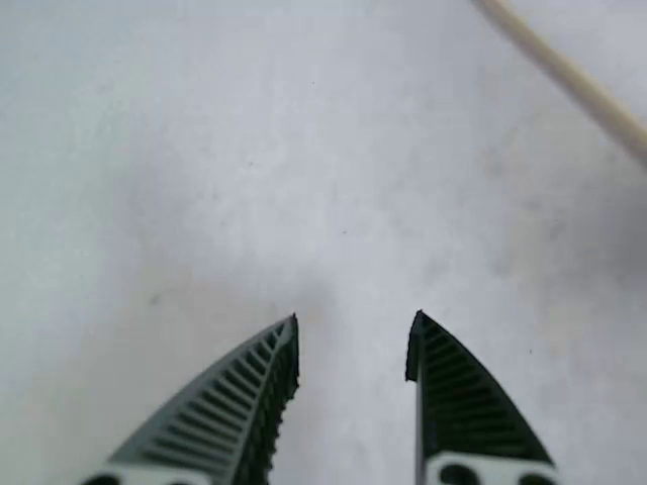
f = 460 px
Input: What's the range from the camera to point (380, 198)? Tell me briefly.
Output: In this image, the depth of point (380, 198) is roughly 18.7 cm.
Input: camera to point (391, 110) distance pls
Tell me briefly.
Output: Point (391, 110) has a depth from the camera of 19.7 cm.
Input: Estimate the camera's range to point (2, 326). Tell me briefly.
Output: Seen from the camera, point (2, 326) lies at a depth of 20.1 cm.
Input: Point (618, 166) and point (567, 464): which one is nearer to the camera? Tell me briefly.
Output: Out of point (618, 166) and point (567, 464), closest to the camera is point (567, 464).
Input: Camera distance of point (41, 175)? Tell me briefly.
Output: The depth of point (41, 175) is 22.0 cm.
